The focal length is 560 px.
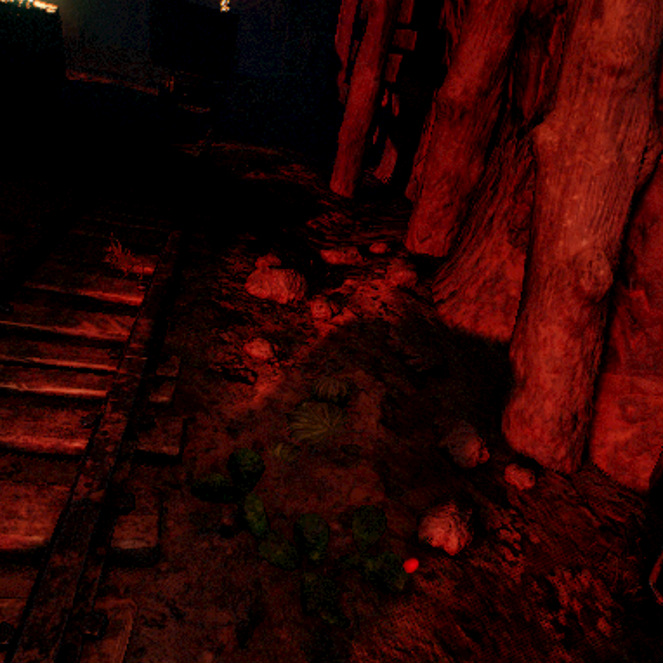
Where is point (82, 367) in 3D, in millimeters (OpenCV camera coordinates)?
(-1031, 148, 2348)

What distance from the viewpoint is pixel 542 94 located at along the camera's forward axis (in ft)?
10.5

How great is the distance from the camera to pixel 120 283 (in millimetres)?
3062

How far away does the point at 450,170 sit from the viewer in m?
3.92

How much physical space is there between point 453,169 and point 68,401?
9.58 feet

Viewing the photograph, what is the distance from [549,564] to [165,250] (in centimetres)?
262

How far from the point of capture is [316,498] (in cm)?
201

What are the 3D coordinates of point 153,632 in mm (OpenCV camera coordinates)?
(-491, 835, 1545)

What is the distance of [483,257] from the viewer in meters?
3.27

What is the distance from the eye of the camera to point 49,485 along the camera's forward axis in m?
1.75

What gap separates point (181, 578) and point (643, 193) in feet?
8.09

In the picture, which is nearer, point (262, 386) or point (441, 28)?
point (262, 386)

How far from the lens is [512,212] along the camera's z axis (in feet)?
10.4

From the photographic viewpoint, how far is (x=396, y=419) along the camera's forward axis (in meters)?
2.39

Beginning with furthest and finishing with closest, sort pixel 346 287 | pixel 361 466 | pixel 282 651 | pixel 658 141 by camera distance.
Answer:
pixel 346 287
pixel 658 141
pixel 361 466
pixel 282 651

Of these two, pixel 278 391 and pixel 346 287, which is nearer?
pixel 278 391

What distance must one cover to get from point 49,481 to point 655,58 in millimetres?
2871

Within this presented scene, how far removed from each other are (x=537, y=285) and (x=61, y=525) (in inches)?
79.6

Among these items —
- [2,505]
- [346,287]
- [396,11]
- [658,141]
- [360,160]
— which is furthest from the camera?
[360,160]

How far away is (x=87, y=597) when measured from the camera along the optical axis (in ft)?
4.69

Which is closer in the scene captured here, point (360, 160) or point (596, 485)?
point (596, 485)

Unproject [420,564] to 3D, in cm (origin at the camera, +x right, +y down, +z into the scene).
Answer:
(30, 77, 181)

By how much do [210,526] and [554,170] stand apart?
1999 mm
